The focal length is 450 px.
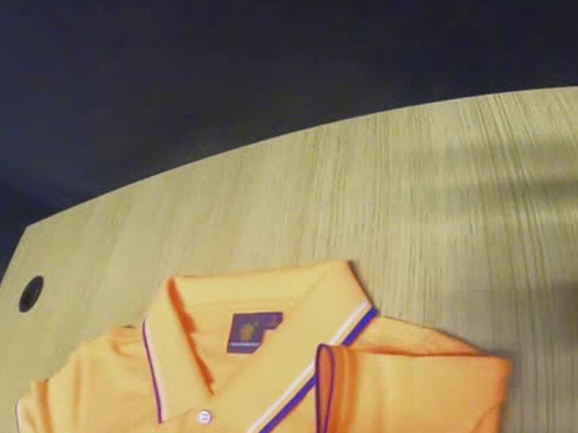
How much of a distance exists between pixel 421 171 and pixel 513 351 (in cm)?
16.0

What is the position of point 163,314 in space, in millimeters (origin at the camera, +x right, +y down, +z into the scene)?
(-96, 82, 316)

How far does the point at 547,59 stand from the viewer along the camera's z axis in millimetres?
269

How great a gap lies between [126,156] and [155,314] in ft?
0.708

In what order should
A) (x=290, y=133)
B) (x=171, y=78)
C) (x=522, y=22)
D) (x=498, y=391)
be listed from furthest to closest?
(x=290, y=133)
(x=171, y=78)
(x=522, y=22)
(x=498, y=391)

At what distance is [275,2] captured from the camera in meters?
0.253

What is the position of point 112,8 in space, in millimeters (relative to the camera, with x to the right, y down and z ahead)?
(-115, -171, 256)

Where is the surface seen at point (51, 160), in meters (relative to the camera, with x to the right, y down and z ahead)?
(-0.267, -0.086, 0.451)

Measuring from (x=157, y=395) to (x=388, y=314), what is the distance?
0.173m

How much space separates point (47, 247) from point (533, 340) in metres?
0.570

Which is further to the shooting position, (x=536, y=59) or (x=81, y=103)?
(x=81, y=103)

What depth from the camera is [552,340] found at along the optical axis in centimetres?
19.2

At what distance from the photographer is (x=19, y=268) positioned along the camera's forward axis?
554 mm

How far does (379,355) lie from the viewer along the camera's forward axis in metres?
0.219

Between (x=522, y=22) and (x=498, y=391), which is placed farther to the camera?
(x=522, y=22)

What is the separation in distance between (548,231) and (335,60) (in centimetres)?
19.5

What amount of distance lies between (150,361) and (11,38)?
12.41 inches

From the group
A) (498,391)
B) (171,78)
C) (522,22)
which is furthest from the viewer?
(171,78)

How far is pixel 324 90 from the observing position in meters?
0.339

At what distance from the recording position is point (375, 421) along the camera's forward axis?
0.195 m

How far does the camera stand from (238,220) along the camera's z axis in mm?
365

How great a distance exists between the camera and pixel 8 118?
14.80 inches

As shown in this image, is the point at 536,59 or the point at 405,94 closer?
the point at 536,59
